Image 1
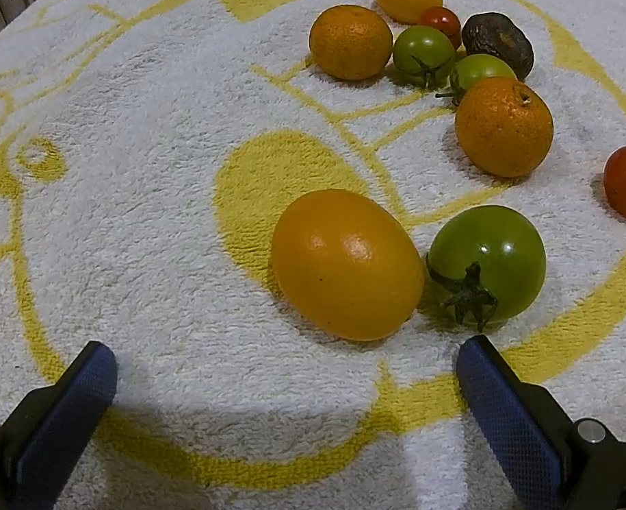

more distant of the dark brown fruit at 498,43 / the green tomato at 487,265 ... the dark brown fruit
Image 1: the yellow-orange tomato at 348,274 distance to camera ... 10 cm
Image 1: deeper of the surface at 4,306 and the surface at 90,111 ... the surface at 90,111
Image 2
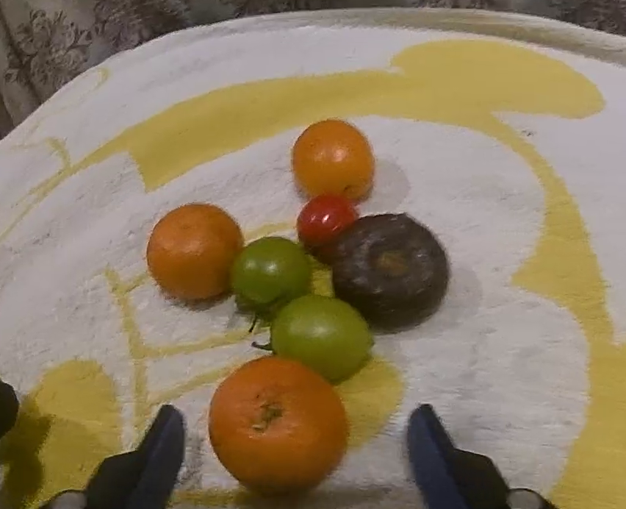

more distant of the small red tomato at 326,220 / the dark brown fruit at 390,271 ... the small red tomato
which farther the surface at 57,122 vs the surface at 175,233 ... the surface at 57,122
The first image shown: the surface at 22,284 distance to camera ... 12 cm
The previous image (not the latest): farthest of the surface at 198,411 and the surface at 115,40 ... the surface at 115,40
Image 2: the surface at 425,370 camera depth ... 14 cm
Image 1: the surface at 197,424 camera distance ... 10 cm
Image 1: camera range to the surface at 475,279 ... 10 cm
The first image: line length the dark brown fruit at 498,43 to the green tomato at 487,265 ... 13 cm
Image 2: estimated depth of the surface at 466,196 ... 20 cm
